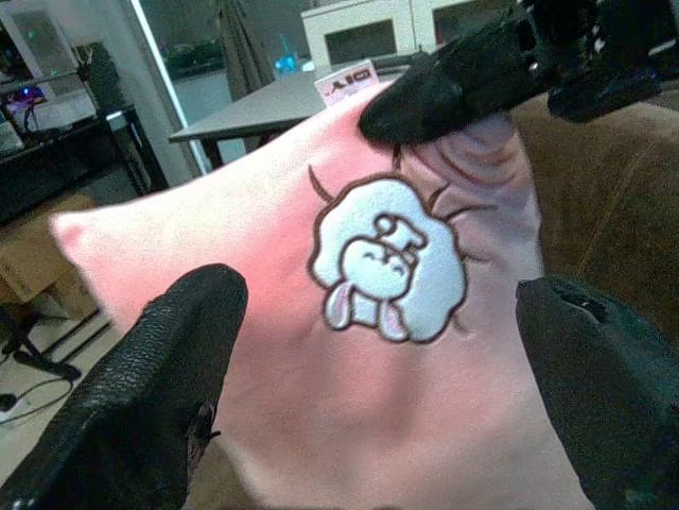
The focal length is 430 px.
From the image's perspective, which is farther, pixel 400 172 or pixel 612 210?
pixel 612 210

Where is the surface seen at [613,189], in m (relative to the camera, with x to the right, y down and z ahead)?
(0.317, -0.075, 0.507)

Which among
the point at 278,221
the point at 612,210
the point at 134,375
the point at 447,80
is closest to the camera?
the point at 134,375

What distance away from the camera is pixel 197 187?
22.3cm

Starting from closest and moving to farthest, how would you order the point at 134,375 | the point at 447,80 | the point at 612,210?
the point at 134,375
the point at 447,80
the point at 612,210

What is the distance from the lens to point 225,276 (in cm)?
9.1

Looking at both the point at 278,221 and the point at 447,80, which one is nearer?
the point at 447,80

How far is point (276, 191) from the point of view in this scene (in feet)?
0.667

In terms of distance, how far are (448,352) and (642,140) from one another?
45.1 cm

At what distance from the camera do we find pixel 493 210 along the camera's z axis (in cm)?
19.9

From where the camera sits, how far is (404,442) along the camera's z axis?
21.6 cm

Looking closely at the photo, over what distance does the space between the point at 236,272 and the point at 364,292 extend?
10.8cm

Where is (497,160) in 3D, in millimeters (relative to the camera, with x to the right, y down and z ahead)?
(67, -40, 189)

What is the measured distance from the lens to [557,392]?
84mm

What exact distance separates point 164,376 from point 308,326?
0.447 feet

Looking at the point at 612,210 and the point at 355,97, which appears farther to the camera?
the point at 612,210

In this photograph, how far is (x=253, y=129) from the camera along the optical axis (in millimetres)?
937

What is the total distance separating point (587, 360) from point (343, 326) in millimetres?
136

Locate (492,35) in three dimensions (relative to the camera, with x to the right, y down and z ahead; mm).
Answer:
(55, -80, 159)

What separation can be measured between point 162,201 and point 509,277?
0.179 meters

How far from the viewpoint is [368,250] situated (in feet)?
0.649

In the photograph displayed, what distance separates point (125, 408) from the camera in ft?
0.199
